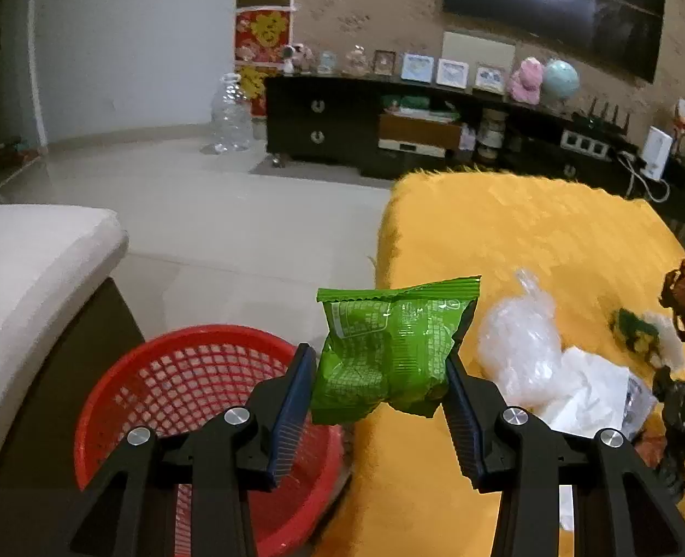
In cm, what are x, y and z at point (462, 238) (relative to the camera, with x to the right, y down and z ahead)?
(15.3, -5.1, 41.0)

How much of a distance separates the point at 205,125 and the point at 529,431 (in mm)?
2292

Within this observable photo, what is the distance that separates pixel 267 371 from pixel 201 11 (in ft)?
7.033

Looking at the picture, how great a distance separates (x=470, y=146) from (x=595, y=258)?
48.96 inches

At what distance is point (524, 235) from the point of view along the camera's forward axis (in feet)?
1.399

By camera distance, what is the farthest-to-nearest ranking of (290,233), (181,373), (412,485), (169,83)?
(169,83) → (290,233) → (181,373) → (412,485)

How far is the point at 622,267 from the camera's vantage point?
0.379m

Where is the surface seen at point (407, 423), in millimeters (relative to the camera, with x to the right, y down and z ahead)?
(45, 106, 226)

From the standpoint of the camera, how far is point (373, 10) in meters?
1.305

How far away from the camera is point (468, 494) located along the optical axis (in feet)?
0.594

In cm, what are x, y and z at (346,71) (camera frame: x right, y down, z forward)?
(-0.3, -88.7, 126.3)

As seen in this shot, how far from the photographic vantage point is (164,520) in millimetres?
54

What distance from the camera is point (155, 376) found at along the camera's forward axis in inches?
10.61

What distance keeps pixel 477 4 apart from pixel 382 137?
82.6 cm

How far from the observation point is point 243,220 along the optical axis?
46.33 inches

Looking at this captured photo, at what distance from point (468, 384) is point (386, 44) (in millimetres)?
1811

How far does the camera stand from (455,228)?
0.429 meters

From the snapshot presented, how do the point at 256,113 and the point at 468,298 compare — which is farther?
the point at 256,113

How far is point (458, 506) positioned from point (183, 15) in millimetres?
2397

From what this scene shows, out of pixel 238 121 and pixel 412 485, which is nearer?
pixel 412 485

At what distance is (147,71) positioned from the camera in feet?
5.566

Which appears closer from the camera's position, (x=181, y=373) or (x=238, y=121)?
(x=181, y=373)

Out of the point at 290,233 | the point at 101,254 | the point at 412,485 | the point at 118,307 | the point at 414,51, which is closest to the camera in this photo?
the point at 412,485
